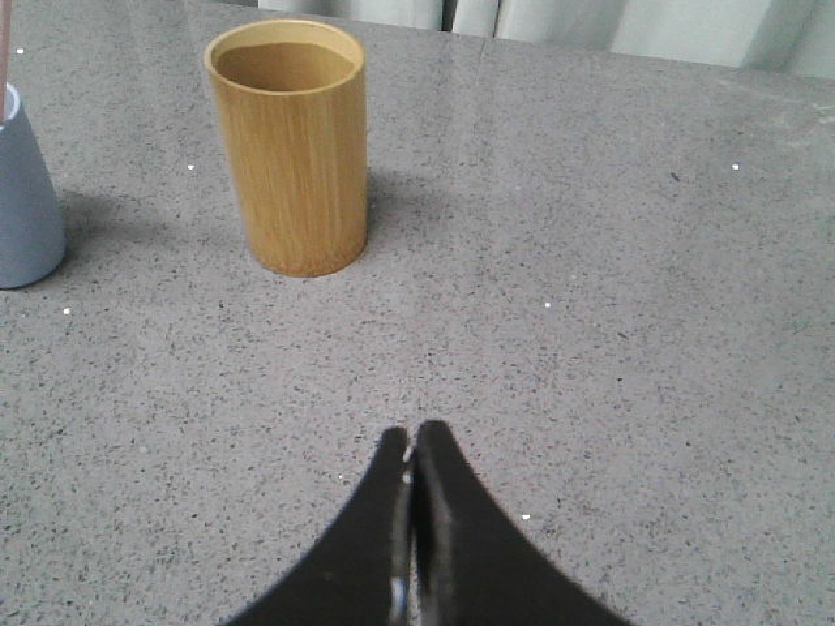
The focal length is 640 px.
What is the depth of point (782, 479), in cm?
32.9
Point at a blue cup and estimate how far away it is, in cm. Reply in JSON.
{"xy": [33, 244], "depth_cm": 37.5}
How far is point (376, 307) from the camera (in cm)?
39.3
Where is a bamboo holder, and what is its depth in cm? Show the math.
Pixel: (288, 77)
Endpoints: (230, 162), (364, 130)
Size in pixels = sqrt((364 - 230)**2 + (162 - 130)**2) = 138 px
Real size ~ 7.5 cm
Distance from the camera = focal length * real size / size in pixels = 640 * 7.5 / 138 = 34.8 cm
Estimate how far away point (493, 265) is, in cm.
42.3
